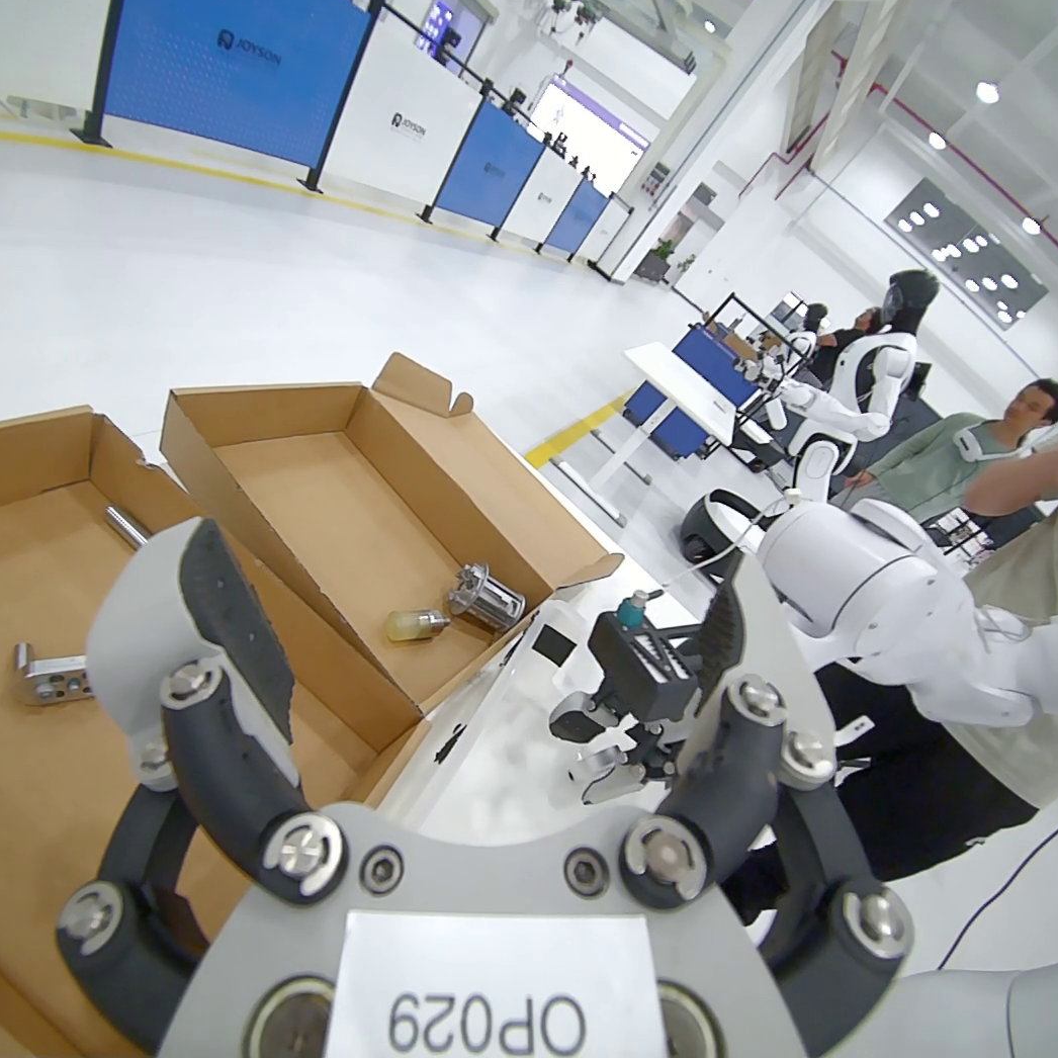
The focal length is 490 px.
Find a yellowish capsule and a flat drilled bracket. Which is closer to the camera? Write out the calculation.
Yellowish capsule: at (414, 627), depth ≈ 40.9 cm
Flat drilled bracket: at (49, 679), depth ≈ 24.7 cm
Compare the depths: 24.7 < 40.9
Answer: flat drilled bracket
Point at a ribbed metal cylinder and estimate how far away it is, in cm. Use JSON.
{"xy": [486, 598], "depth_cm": 45.2}
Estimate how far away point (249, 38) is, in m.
2.279
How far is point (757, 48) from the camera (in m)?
4.714
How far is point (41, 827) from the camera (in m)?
0.218
